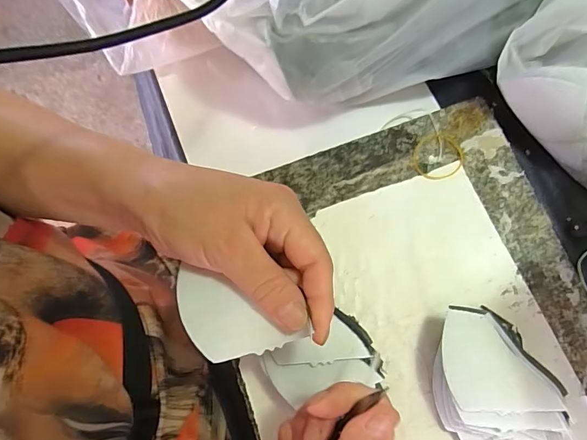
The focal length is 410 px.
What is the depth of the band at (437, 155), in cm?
37.6
